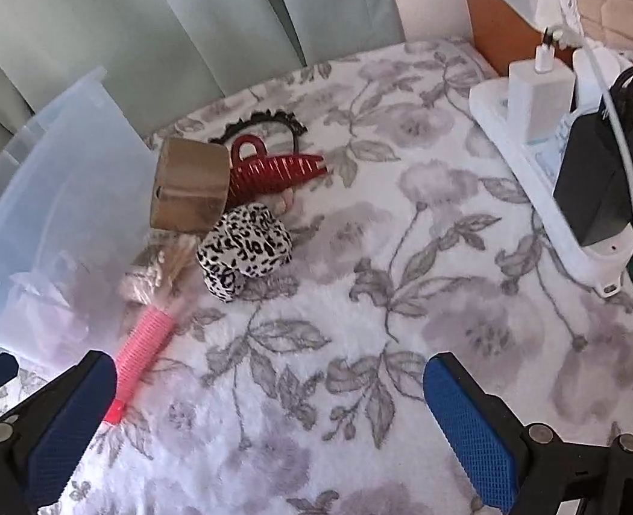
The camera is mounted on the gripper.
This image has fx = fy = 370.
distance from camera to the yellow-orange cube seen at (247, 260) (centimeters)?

I'd need a view that shows the yellow-orange cube, and this one doesn't.

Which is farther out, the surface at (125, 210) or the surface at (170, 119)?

Of the surface at (125, 210) and the surface at (170, 119), the one with the larger depth is the surface at (170, 119).

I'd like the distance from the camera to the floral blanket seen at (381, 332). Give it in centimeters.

The range from the camera to the floral blanket seen at (381, 332) is 22.7 cm.

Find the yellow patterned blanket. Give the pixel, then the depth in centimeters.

No yellow patterned blanket in view, so I can't say.

